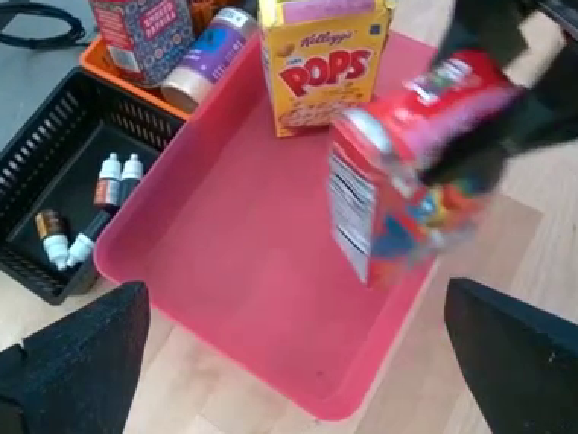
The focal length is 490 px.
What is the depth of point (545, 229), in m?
0.35
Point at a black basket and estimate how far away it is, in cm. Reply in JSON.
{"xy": [38, 206], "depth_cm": 39.5}
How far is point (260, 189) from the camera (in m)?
0.39
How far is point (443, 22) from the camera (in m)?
0.43
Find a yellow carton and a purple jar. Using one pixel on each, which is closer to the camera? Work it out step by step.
Yellow carton: pixel (323, 49), depth ~ 30.9 cm
Purple jar: pixel (210, 57), depth ~ 37.8 cm
Depths: 30.9 < 37.8
Closer to the camera: yellow carton
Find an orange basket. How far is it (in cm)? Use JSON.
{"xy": [146, 96], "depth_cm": 36.2}
